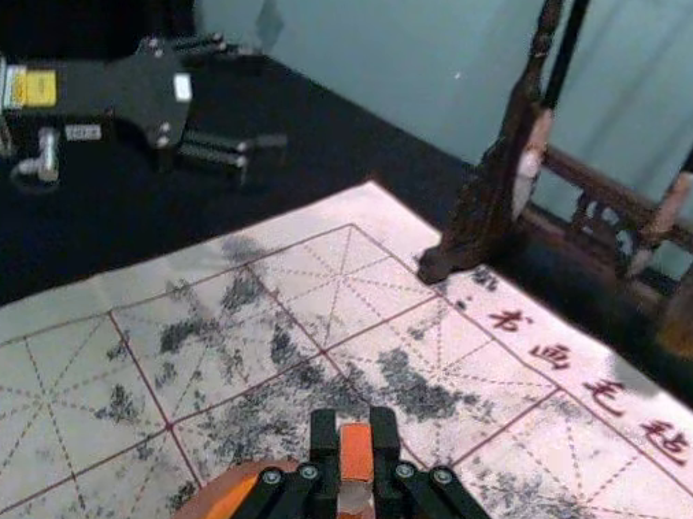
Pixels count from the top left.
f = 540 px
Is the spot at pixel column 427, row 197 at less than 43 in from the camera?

Yes

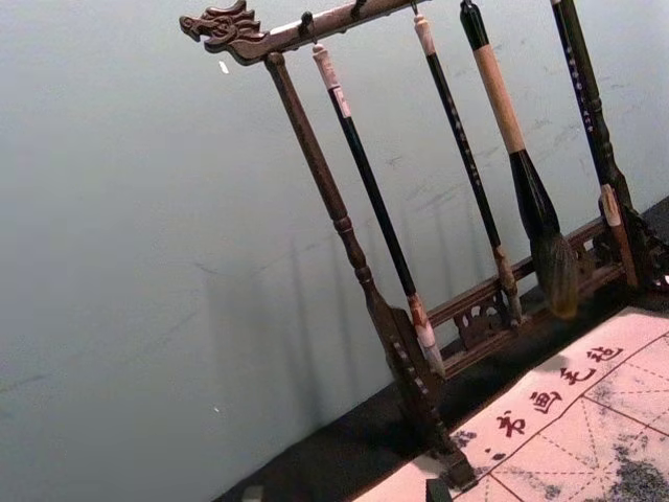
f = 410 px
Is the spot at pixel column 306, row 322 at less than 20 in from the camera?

Yes

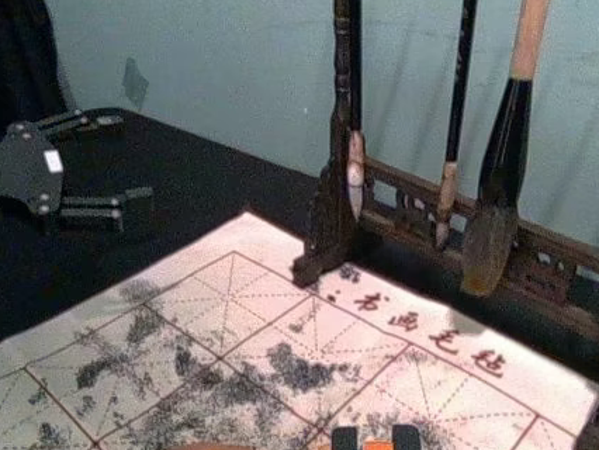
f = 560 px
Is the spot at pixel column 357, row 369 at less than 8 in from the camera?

No

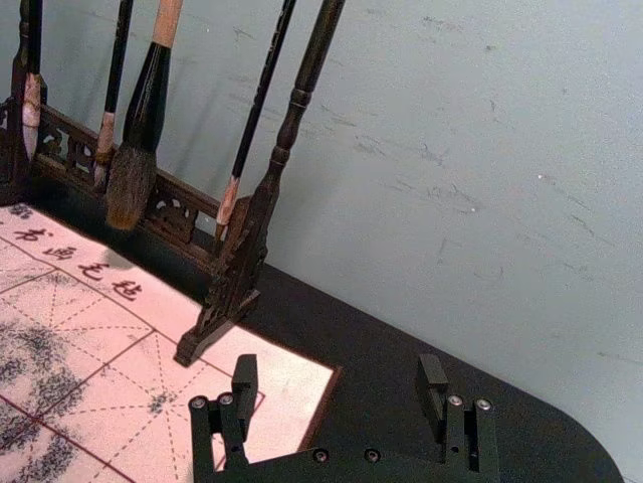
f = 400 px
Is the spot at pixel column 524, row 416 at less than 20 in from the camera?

Yes

